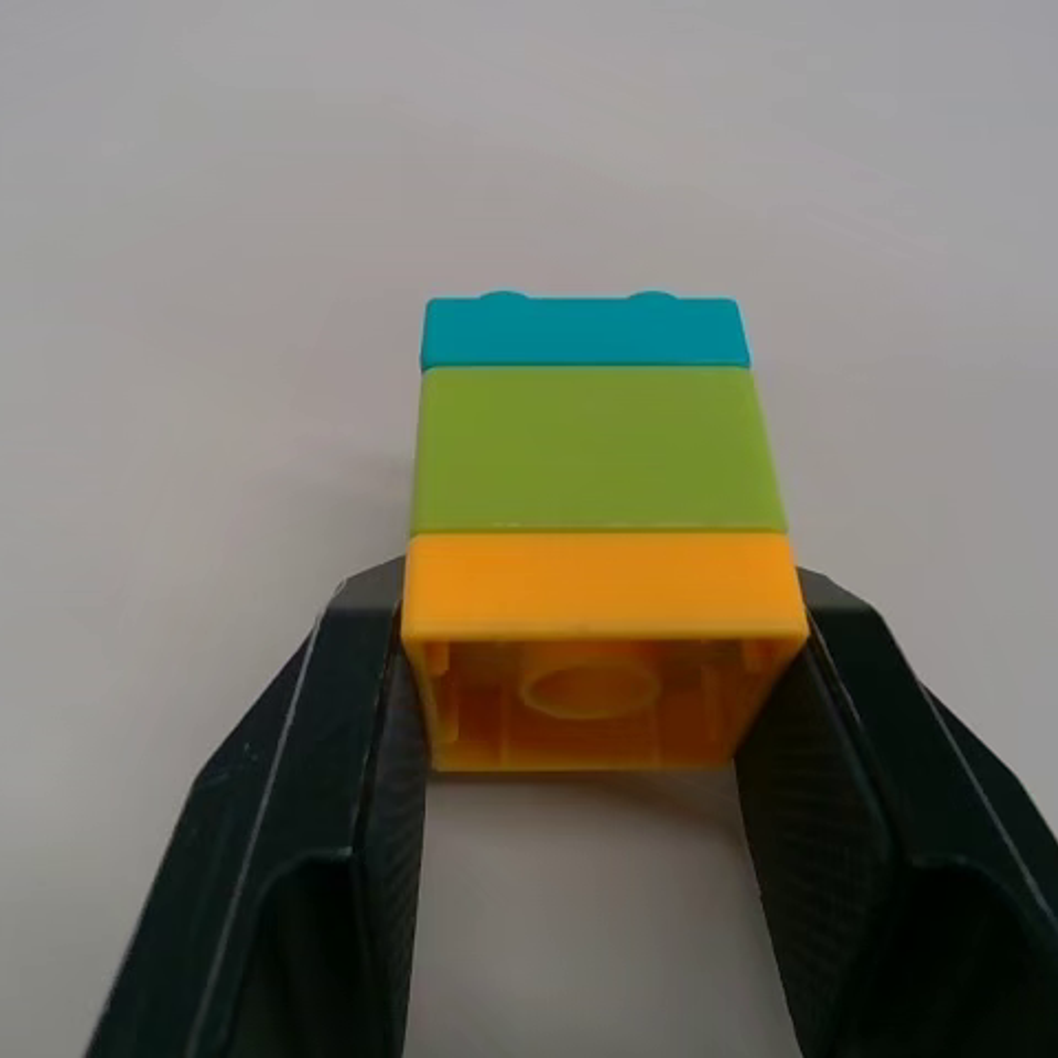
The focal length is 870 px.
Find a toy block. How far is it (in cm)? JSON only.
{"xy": [503, 329], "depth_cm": 9.3}
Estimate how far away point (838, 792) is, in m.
0.064
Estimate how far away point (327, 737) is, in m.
0.063
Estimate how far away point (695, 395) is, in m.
0.085
